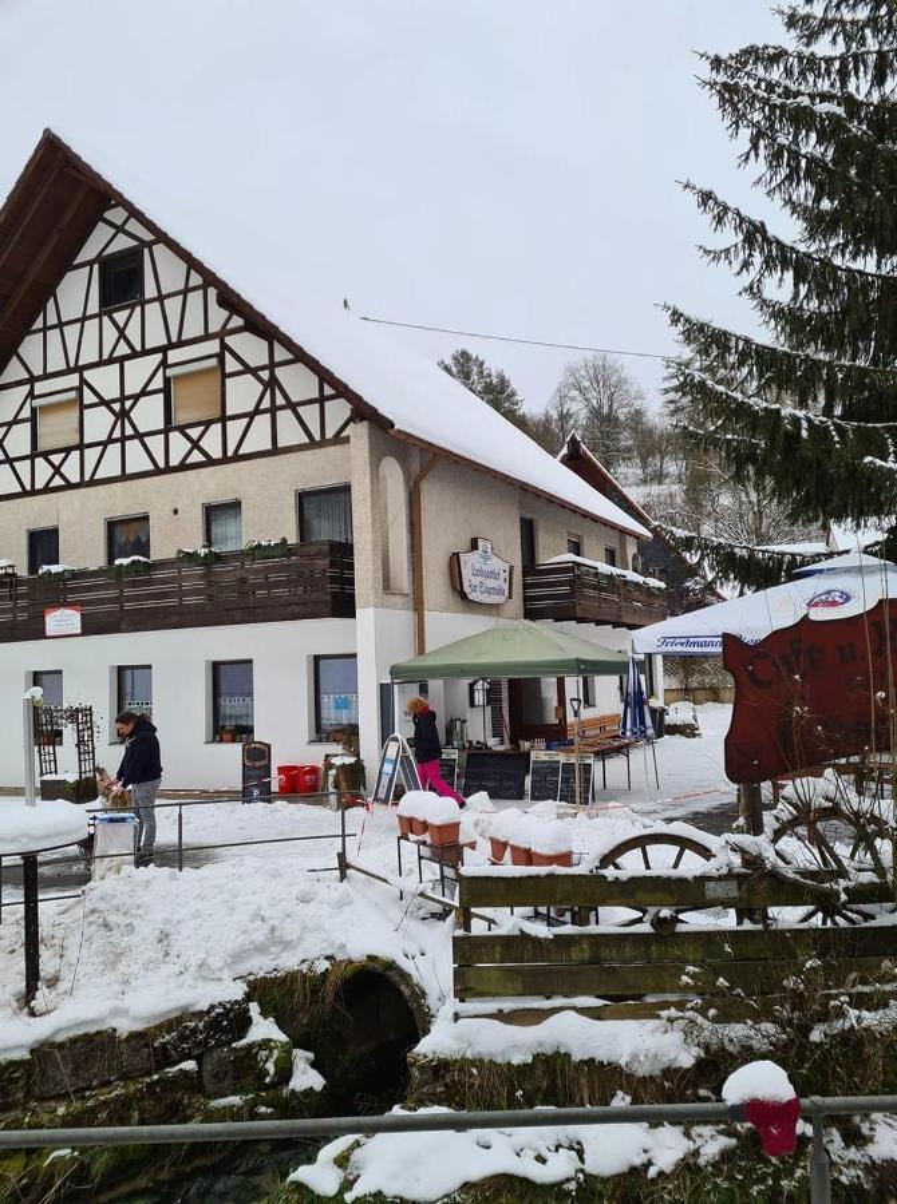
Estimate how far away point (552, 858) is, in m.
6.754
